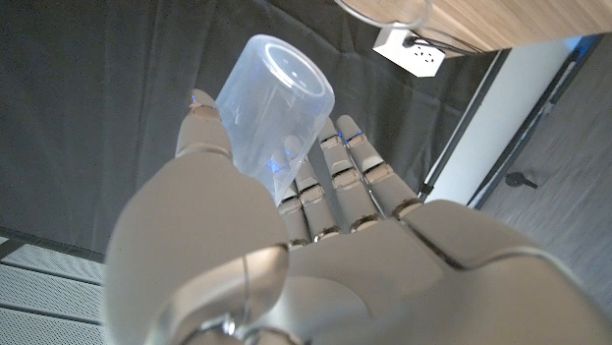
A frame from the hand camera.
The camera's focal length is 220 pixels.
1. Locate a white power strip and estimate the distance from the camera (centimetres).
(x=413, y=50), 50 cm
